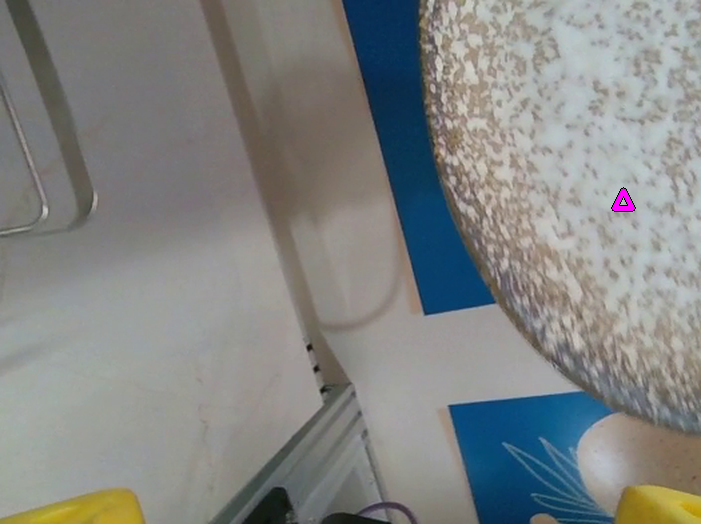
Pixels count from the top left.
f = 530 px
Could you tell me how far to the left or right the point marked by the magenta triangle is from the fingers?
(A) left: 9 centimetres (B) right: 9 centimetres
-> B
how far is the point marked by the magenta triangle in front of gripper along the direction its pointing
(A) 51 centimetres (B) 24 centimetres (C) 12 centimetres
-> C
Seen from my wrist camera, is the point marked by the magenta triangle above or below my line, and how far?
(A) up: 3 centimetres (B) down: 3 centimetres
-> A
